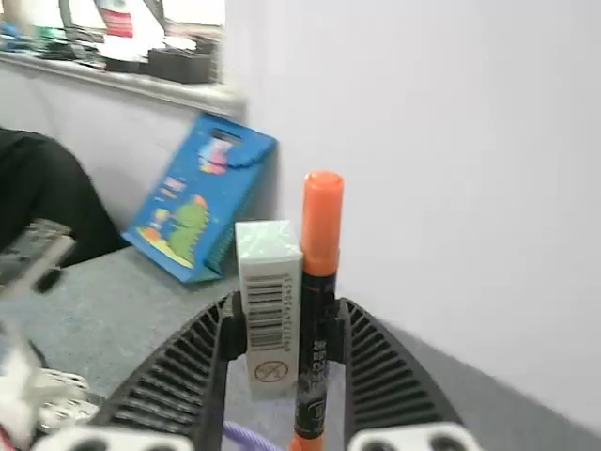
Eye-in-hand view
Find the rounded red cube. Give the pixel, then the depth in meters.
I don't see the rounded red cube anywhere in the frame.
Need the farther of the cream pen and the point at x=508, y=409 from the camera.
This photo doesn't show any cream pen.
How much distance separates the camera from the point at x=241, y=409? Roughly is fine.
~0.46 metres.
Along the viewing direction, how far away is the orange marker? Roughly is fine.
~0.11 metres.
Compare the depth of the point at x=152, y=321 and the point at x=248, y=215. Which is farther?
The point at x=248, y=215.
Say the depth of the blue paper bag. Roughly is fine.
~0.69 metres.
